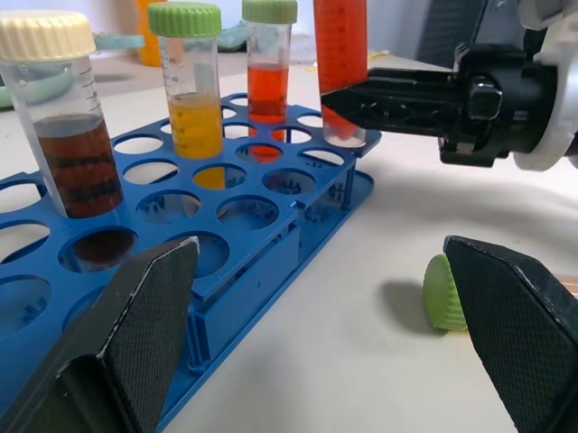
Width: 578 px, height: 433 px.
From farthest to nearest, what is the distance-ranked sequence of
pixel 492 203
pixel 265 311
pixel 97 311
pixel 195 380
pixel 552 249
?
pixel 492 203, pixel 552 249, pixel 265 311, pixel 195 380, pixel 97 311

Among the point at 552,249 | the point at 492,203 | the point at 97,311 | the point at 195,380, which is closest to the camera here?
the point at 97,311

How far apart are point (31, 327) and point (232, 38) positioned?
60.9cm

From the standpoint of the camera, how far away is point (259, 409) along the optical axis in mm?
133

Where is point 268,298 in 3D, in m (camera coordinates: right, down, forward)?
(-0.010, 0.039, 0.173)

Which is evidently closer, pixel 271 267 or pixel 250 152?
pixel 271 267

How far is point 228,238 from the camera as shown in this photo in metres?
0.148

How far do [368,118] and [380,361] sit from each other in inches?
4.96

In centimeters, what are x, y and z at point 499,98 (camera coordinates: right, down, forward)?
(9.9, -5.6, 16.6)

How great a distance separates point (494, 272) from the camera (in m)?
0.077

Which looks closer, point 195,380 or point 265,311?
point 195,380

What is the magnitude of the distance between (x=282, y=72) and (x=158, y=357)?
0.214 meters

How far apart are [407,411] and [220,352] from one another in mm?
76

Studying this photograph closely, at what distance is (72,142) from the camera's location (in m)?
0.138

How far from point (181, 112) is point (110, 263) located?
0.288 feet

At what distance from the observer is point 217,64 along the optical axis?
189 mm

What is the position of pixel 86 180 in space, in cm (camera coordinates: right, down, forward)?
(-8.4, -1.5, 14.7)

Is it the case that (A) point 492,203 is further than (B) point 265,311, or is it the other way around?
(A) point 492,203

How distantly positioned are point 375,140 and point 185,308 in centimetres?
18.8

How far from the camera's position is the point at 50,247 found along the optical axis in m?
0.140

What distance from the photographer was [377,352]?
0.156m

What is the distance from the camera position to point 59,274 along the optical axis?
0.128 metres

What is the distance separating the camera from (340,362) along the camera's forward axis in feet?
0.496
